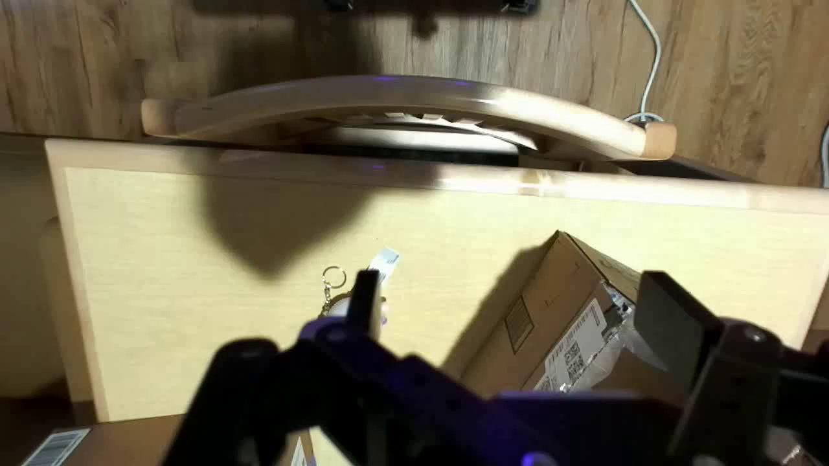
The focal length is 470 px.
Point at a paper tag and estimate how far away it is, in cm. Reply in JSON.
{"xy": [579, 345], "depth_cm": 38.2}
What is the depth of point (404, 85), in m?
0.39
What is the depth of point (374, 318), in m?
0.13
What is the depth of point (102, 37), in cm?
121.9
